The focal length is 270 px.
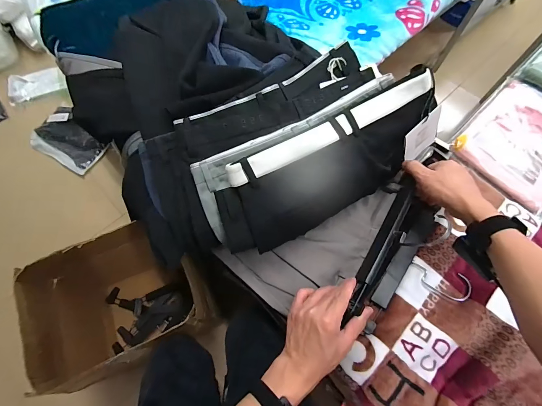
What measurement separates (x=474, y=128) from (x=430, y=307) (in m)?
0.537

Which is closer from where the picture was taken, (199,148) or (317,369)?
(317,369)

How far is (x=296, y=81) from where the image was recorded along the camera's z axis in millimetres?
475

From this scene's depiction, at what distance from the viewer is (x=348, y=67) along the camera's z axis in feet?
1.584

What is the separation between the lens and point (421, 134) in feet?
1.560

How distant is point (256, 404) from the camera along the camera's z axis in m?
0.348

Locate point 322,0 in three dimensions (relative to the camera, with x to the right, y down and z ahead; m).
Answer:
(0.185, -0.724, 0.954)

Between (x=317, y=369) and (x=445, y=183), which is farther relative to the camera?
(x=445, y=183)

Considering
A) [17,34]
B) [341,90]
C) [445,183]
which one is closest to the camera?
[445,183]

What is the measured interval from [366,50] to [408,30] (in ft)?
0.653

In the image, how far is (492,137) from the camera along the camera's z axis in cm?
70.8

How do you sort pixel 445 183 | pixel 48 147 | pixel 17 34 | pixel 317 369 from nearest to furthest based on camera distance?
pixel 317 369 → pixel 445 183 → pixel 48 147 → pixel 17 34

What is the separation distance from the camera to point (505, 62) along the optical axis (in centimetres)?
151.8

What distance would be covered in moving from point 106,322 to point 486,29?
279.6 cm

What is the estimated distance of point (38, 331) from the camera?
721 millimetres

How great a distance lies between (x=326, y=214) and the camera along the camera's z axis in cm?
46.1

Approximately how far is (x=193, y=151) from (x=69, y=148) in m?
1.291

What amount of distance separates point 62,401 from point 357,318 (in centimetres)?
123.4

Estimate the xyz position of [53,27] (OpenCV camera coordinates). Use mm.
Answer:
(-621, -502, 774)

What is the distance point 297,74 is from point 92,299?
41.17 inches

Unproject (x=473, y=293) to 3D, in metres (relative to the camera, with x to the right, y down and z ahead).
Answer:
(0.349, 0.156, 0.462)

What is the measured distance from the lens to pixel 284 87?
0.467 m

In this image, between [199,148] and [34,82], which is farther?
[34,82]
